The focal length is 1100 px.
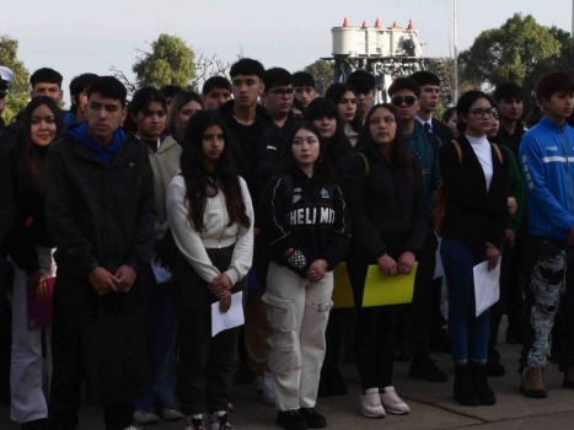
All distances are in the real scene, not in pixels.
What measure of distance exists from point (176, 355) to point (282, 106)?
1.89 m

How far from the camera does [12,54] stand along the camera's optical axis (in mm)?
62147

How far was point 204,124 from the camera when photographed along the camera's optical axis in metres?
6.13

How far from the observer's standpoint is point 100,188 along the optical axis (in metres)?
5.71

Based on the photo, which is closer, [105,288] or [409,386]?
[105,288]

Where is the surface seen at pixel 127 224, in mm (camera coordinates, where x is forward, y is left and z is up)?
(5765, 837, -48)

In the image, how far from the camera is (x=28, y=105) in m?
6.44

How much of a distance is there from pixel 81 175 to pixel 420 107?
13.3ft

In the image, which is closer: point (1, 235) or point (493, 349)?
point (1, 235)

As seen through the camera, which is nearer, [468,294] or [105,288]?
[105,288]

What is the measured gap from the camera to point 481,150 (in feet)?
23.0

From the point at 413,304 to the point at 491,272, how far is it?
790 millimetres

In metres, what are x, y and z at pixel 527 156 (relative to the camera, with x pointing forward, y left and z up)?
(7.16, -1.58, 0.38)

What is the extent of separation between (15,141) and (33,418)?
5.17 feet

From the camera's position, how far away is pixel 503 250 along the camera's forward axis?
7.46m

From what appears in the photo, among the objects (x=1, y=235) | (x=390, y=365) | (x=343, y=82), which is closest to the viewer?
(x=1, y=235)

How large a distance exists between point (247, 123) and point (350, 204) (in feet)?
3.67

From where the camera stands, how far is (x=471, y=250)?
22.7 feet

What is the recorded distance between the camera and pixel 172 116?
7757 millimetres

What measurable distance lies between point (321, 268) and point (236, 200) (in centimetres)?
64

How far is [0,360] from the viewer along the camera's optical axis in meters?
7.17

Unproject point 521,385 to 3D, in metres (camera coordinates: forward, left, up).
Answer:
(7.22, -1.55, -1.13)

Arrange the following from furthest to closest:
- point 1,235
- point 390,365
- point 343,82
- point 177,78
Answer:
point 177,78
point 343,82
point 390,365
point 1,235
